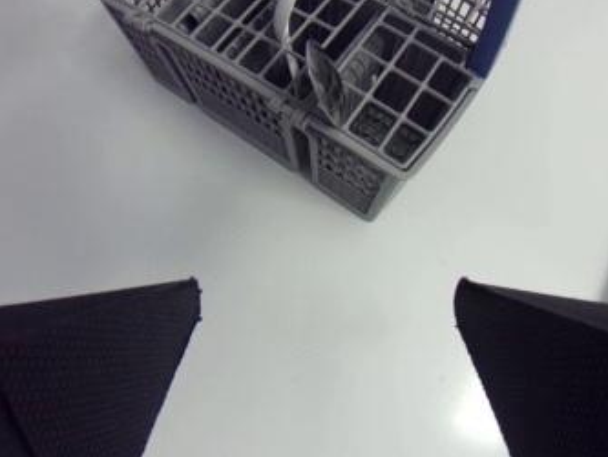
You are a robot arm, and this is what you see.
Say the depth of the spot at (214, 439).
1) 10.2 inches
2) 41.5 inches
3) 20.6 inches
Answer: 1
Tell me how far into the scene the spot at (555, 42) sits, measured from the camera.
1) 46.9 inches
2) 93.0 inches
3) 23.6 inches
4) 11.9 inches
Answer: 4
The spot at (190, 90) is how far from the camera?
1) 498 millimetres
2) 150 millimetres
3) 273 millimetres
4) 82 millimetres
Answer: 3
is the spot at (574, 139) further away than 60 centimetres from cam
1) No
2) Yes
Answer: 1
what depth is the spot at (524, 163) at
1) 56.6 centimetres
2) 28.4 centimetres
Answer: 2
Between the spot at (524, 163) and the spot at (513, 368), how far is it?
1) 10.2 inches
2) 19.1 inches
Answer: 1
